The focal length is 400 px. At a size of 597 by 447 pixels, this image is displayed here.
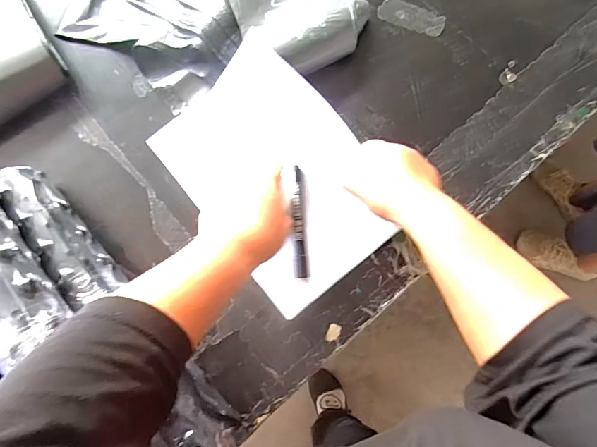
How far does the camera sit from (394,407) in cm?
125.5

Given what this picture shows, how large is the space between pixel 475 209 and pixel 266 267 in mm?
284

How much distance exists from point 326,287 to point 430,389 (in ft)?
3.003

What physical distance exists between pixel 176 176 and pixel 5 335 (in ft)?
0.828

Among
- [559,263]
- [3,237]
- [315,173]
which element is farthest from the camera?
[559,263]

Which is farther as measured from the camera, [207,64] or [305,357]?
[207,64]

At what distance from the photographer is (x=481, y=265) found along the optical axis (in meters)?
0.370

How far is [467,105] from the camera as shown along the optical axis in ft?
1.860

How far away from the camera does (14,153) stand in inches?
20.61

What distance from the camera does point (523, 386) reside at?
330 mm

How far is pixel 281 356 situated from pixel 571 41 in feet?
1.981

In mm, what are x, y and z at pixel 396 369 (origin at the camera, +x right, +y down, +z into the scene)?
(313, 469, 1290)

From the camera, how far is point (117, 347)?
0.843ft

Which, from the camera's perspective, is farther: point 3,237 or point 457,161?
point 457,161

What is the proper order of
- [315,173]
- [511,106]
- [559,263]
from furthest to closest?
[559,263] > [511,106] > [315,173]

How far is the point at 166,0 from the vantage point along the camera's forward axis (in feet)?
1.853

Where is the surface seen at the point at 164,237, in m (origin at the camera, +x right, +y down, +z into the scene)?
(-0.168, 0.017, 0.504)

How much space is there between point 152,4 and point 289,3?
19.5 centimetres

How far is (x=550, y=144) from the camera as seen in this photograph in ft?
1.808

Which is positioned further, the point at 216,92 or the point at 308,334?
the point at 216,92

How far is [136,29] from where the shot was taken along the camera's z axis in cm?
55.5

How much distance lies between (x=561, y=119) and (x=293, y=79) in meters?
0.380

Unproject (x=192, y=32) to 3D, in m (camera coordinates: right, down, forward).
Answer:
(-0.143, -0.257, 0.541)
